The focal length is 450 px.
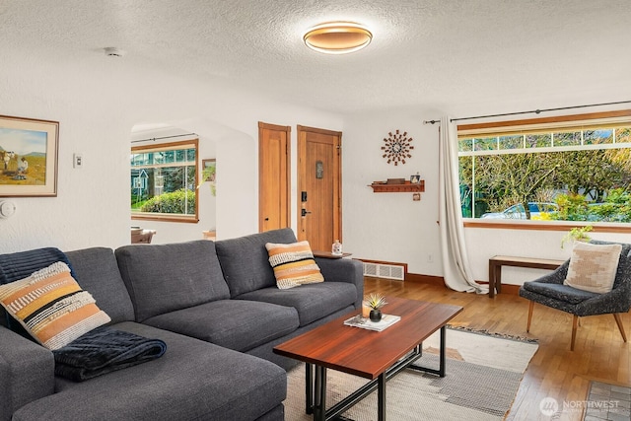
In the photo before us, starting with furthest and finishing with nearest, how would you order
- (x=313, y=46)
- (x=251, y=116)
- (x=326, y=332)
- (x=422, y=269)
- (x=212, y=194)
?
(x=212, y=194), (x=422, y=269), (x=251, y=116), (x=313, y=46), (x=326, y=332)

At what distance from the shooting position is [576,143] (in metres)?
5.18

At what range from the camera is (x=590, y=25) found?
9.84ft

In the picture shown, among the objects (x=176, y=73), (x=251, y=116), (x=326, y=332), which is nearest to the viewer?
(x=326, y=332)

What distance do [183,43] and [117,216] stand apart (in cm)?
172

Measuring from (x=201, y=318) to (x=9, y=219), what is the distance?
1.87 meters

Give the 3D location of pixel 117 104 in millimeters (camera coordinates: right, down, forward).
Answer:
(-1777, -957, 4055)

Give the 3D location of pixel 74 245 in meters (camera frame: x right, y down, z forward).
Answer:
(-2.04, 0.29, 3.81)

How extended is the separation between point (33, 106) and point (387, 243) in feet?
15.0

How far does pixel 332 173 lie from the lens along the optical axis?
22.0ft

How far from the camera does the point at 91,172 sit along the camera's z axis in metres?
3.92

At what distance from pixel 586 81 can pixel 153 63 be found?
13.7ft

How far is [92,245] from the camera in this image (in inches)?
154

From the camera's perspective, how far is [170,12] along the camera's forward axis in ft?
8.93

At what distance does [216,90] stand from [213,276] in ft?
7.47

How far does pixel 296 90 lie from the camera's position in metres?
4.88

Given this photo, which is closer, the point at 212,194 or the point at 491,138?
the point at 491,138

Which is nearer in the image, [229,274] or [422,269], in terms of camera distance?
[229,274]

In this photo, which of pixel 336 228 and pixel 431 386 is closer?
pixel 431 386

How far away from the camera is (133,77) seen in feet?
13.5

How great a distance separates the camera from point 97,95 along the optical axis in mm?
3928

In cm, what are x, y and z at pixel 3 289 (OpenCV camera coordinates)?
(-156, 39, 226)

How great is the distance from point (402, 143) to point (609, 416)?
172 inches
